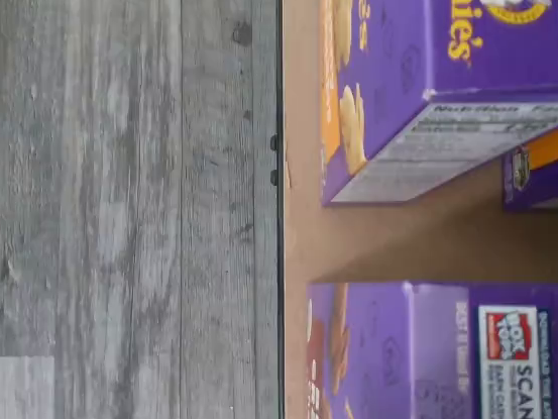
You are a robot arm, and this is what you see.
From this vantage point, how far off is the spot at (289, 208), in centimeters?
about 33.4 centimeters
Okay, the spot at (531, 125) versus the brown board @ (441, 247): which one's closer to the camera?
the spot at (531, 125)
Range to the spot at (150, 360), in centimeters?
about 38.5 centimeters
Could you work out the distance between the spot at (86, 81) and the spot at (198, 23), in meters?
about 0.083 meters
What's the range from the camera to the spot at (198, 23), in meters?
about 0.412 meters
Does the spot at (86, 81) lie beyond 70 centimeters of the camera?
no
